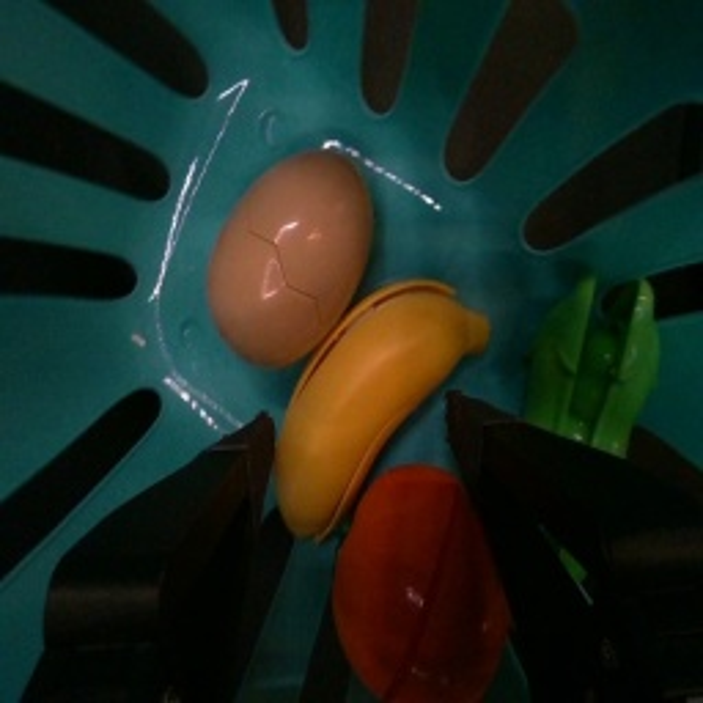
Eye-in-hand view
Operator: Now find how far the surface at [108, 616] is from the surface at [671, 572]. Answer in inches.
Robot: Approx. 3.7 inches.
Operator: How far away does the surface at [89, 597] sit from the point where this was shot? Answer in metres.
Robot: Approx. 0.069 metres.
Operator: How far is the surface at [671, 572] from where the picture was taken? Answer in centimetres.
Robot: Approx. 7.2 centimetres.
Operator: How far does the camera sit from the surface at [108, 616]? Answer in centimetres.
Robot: Approx. 6.8 centimetres.
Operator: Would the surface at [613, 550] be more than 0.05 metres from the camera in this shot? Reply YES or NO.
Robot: YES.
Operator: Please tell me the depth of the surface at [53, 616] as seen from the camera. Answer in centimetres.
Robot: Approx. 6.8 centimetres.
